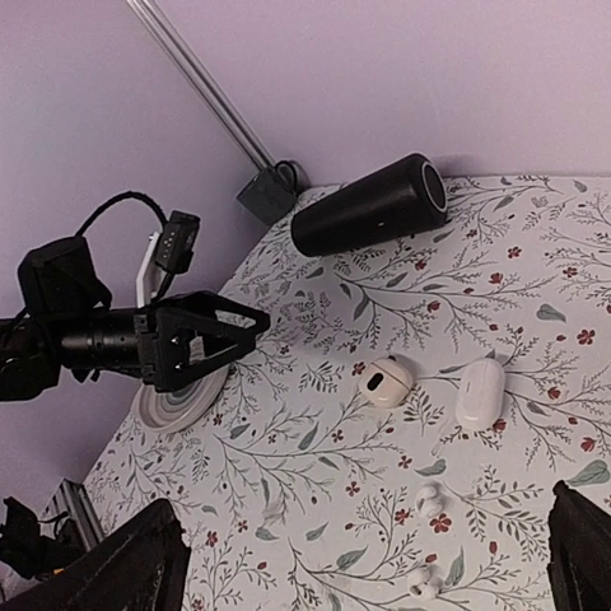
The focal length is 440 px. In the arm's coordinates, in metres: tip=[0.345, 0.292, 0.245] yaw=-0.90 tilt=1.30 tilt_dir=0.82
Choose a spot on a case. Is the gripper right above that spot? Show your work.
Case: pixel (386, 379)
Spot straight below the gripper: (532, 599)
Offset right in the image ≈ -0.088 m
Offset up in the image ≈ 0.214 m
Image right, in the arm's axes = (cos(yaw), sin(yaw)) = (cos(-0.90), sin(-0.90)) = (0.622, -0.783)
Image up, in the arm's axes = (-sin(yaw), cos(yaw)) = (0.783, 0.622)
Move = offset right * image right + offset up * image up = -0.088 * (0.622, -0.783) + 0.214 * (0.783, 0.622) = (0.113, 0.202) m
Goal = tip + move = (0.345, 0.292) + (0.113, 0.202) = (0.458, 0.494) m
Distance to move = sqrt(0.113^2 + 0.202^2) = 0.231 m
Lined up (within 0.02 m)? 0.231 >= 0.02, so no
